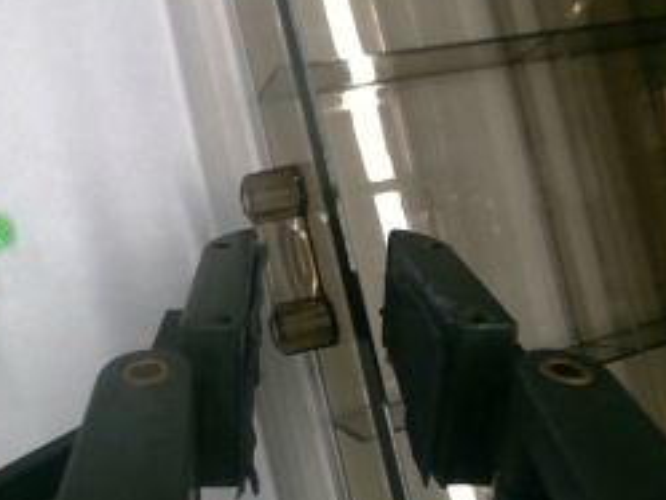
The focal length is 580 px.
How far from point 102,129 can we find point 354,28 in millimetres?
63

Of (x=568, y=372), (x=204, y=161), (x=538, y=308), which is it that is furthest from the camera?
(x=538, y=308)

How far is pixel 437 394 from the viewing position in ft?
0.231

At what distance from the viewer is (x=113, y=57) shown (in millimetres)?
116

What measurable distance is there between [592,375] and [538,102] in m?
0.105

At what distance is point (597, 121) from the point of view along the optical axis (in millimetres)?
159

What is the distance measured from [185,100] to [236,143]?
0.046 ft

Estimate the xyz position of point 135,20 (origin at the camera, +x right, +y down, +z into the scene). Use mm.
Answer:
(-42, -49, 118)

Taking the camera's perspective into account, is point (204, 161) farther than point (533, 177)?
No

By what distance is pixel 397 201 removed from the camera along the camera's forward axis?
0.136 meters

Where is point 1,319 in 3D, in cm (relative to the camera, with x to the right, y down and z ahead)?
(-6.3, 1.3, 10.5)

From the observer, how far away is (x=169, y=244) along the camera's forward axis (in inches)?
4.59

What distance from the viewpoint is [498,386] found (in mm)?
69

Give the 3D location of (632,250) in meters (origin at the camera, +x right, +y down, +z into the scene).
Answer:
(0.077, 0.000, 0.159)

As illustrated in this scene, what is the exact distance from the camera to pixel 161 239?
11.6cm

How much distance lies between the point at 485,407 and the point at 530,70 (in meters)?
0.110

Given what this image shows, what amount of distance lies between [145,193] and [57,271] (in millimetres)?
23

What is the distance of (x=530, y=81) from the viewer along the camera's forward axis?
15.3cm

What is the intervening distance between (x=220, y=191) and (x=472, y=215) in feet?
0.200

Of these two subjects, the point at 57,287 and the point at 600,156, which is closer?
the point at 57,287

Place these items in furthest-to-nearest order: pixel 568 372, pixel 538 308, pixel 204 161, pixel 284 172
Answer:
pixel 538 308, pixel 204 161, pixel 284 172, pixel 568 372

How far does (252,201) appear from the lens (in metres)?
0.096

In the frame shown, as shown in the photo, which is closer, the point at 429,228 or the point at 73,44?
the point at 73,44
